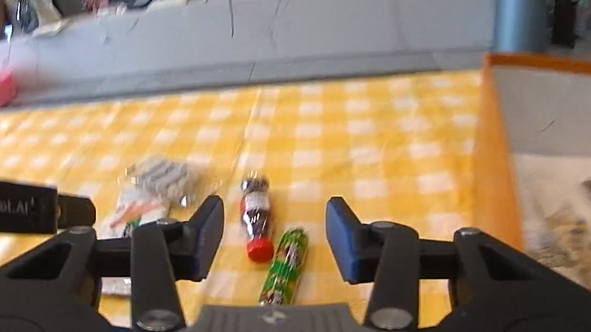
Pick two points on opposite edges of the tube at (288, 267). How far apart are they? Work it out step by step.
True size ≈ 2.4 cm
Opposite edges: (271, 262), (302, 272)
Size in pixels = √((302 - 271)² + (272 - 262)²) = 33 px
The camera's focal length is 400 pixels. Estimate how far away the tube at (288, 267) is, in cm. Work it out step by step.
Depth = focal length · true size / size in pixels = 400 · 2.4 / 33 = 29.1 cm
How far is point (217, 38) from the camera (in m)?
1.746
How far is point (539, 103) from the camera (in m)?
0.341
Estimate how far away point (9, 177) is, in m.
0.464
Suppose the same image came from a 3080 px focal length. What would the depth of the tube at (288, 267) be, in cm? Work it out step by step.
Depth = focal length · true size / size in pixels = 3080 · 2.4 / 33 = 224.0 cm
